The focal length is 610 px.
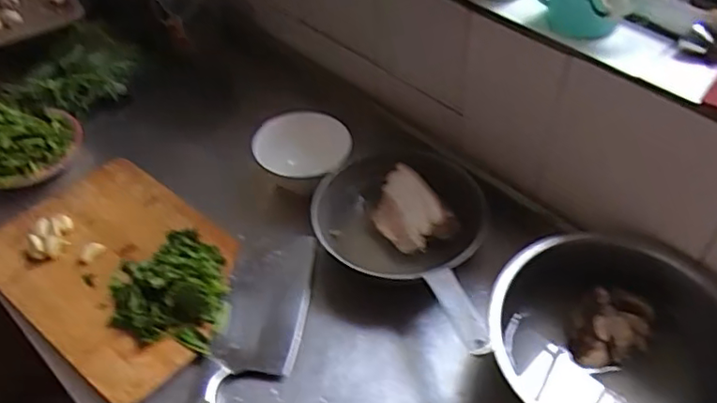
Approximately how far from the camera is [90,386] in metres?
0.65

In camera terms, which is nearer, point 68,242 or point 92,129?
point 68,242

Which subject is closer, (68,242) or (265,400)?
(265,400)

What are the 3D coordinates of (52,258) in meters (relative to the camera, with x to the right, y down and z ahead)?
(-0.367, 0.070, 0.758)

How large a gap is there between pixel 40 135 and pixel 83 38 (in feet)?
0.72

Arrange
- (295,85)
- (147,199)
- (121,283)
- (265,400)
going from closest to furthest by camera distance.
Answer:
(265,400) < (121,283) < (147,199) < (295,85)

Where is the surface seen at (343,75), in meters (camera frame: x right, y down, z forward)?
(-0.022, -0.203, 0.998)

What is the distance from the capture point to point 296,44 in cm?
106.8

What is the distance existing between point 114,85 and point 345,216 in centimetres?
44.7

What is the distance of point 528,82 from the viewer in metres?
0.74

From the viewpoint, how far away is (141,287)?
2.226 feet

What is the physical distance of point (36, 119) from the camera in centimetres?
89.4

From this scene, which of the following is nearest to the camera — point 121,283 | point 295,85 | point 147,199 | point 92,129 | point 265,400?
point 265,400

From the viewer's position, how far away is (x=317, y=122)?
84.2cm

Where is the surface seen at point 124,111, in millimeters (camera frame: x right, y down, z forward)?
(-365, -140, 989)

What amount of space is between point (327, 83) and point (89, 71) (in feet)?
1.21

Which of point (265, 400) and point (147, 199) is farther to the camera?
point (147, 199)

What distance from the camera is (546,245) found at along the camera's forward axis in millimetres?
644

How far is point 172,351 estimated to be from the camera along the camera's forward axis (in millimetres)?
658

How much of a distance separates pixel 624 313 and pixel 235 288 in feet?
1.45

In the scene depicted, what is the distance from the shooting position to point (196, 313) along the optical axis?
0.68 m

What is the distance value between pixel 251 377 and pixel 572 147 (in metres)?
0.55

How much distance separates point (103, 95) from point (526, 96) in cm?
64.8
